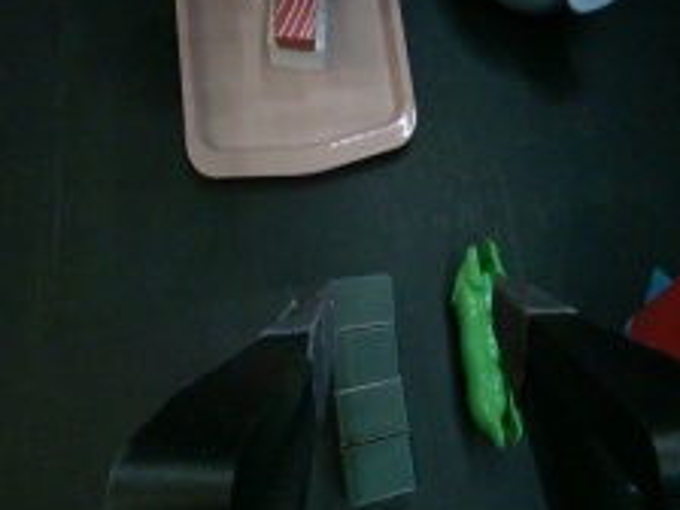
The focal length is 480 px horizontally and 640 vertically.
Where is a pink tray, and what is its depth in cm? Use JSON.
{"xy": [244, 116], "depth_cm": 31.9}
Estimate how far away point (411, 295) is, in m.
0.311
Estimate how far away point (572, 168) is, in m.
0.348
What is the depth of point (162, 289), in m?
0.291
